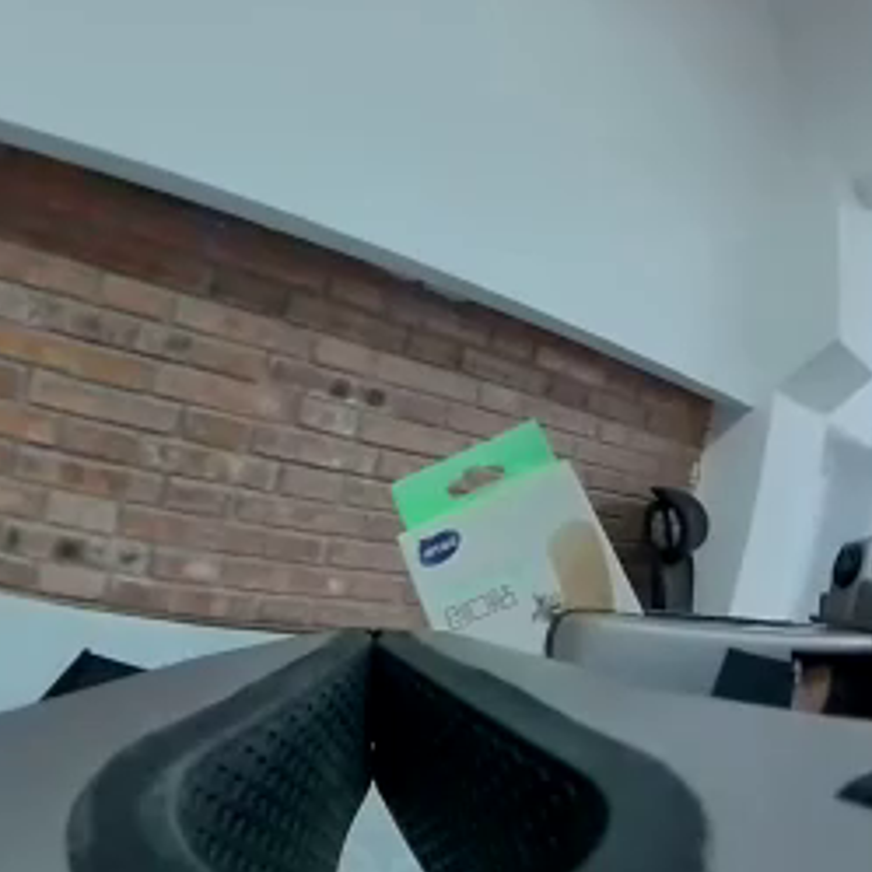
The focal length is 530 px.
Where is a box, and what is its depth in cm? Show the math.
Pixel: (509, 544)
Endpoints: (416, 584), (595, 512)
Apparent span = sqrt((595 - 416)^2 + (584 - 512)^2) = 193 px
Actual span: about 7.0 cm
Distance from the camera = focal length * actual span / apparent span = 530 * 7.0 / 193 = 19.2 cm
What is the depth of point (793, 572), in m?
1.268
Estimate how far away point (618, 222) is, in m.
1.004
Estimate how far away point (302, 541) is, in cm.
88.8
